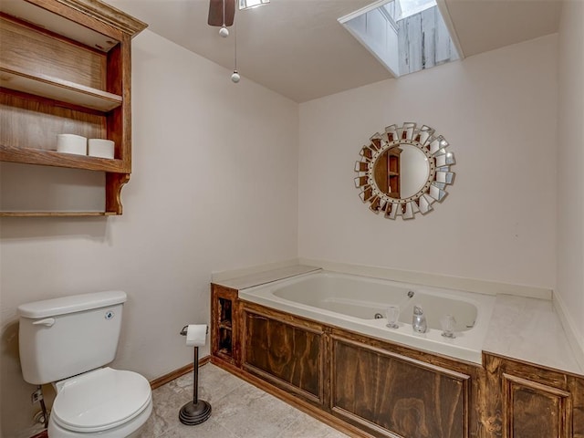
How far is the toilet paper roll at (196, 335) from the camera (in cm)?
189.8
